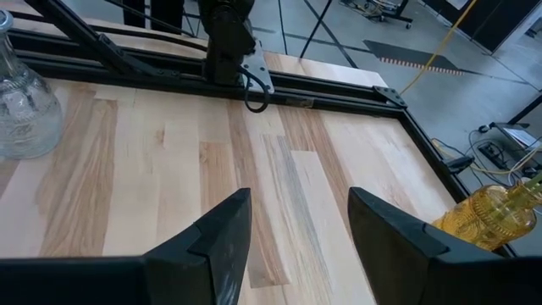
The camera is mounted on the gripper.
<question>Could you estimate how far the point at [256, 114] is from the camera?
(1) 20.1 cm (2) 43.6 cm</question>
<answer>2</answer>
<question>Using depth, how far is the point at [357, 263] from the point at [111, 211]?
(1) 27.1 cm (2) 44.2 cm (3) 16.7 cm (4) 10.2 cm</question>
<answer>1</answer>
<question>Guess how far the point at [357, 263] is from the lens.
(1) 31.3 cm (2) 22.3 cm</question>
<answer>1</answer>
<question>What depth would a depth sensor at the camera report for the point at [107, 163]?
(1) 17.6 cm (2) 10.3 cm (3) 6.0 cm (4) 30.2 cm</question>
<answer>4</answer>
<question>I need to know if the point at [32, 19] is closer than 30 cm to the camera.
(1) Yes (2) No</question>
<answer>2</answer>
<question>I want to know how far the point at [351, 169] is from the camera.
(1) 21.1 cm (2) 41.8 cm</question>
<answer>2</answer>
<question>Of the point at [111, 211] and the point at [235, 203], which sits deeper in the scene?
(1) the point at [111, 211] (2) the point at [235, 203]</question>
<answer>1</answer>
